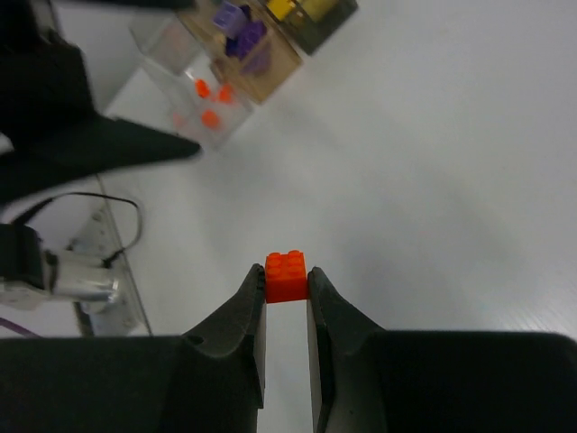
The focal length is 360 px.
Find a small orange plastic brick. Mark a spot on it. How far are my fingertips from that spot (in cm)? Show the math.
Where the fingertips would meet: pixel (288, 274), depth ~ 14.9 cm
Small orange plastic brick: pixel (286, 276), depth ~ 12.6 cm
Forward = object depth - fingertip depth = 12.6 - 14.9 = -2.3 cm
Right of the fingertips ~ 0.0 cm
Down from the fingertips ~ -0.3 cm
Distance = sqrt(forward**2 + right**2 + down**2) = sqrt((-2.3)**2 + 0.0**2 + (-0.3)**2) = 2.3 cm
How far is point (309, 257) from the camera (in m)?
0.353
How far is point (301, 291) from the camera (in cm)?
11.1
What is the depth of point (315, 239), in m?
0.354
